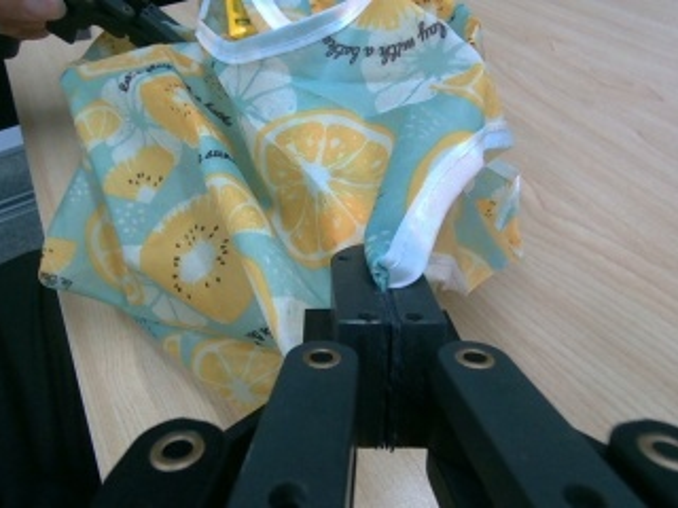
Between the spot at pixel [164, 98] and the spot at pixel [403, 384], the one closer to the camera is the spot at pixel [403, 384].
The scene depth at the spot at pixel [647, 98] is 337 mm.
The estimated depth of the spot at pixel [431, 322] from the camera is 79 mm.
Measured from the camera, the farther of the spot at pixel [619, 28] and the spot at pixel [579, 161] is the spot at pixel [619, 28].
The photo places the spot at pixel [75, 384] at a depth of 276 mm.
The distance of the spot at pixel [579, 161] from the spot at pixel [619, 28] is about 219 mm.
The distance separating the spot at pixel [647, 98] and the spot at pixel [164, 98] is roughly 340 mm.
